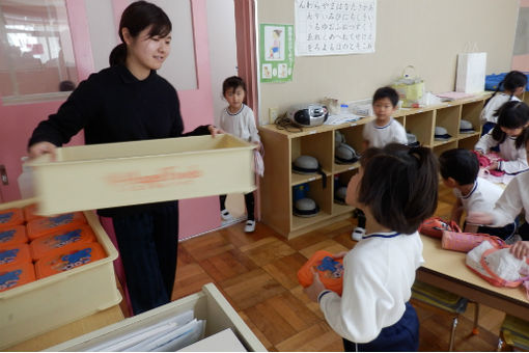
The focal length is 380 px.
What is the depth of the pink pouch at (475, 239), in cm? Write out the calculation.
Edges: (440, 240), (503, 245)
Real size ~ 25.3 cm
Apparent size = sqrt((503 - 440)**2 + (245 - 240)**2) = 63 px
Distance from the camera = focal length * real size / apparent size = 380 * 25.3 / 63 = 152.6 cm
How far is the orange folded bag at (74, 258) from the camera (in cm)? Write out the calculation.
Edges: (35, 270), (103, 249)
Real size ~ 21.1 cm
Apparent size = sqrt((103 - 35)**2 + (270 - 249)**2) = 71 px
Distance from the camera = focal length * real size / apparent size = 380 * 21.1 / 71 = 112.9 cm
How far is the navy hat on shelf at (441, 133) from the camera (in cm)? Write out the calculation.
Edges: (434, 135), (451, 135)
Real size ~ 18.0 cm
Apparent size = 451 - 434 = 17 px
Distance from the camera = focal length * real size / apparent size = 380 * 18.0 / 17 = 402.4 cm
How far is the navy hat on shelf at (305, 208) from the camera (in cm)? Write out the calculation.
Edges: (293, 207), (318, 207)
Real size ~ 21.7 cm
Apparent size = 318 - 293 = 25 px
Distance from the camera = focal length * real size / apparent size = 380 * 21.7 / 25 = 329.8 cm
